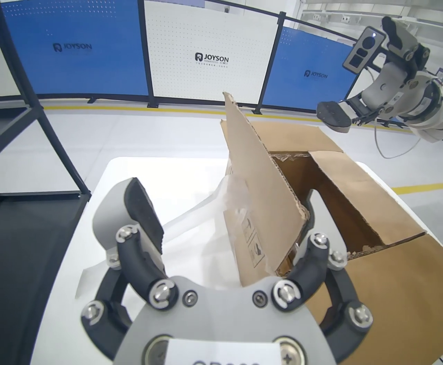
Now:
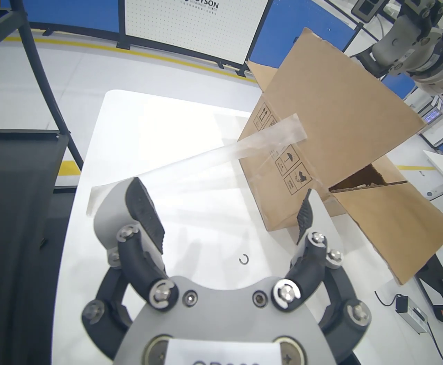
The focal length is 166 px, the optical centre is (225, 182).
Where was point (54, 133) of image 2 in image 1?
[77, 194]
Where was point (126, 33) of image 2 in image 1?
[154, 95]
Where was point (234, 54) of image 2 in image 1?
[248, 96]
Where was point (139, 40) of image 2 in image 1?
[165, 99]
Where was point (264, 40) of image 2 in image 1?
[274, 79]
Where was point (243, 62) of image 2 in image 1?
[257, 102]
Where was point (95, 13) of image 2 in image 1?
[128, 82]
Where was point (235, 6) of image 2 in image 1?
[243, 57]
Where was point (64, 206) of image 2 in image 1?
hidden
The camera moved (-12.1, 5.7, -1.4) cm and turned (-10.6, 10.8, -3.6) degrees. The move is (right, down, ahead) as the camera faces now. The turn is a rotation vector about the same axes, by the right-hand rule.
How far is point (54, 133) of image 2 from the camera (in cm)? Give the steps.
In image 1: (77, 194)
Lens distortion: too large to triangulate
Depth ≈ 49.9 cm
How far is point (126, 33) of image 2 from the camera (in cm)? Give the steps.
In image 1: (154, 95)
Lens distortion: too large to triangulate
Depth ≈ 163.9 cm
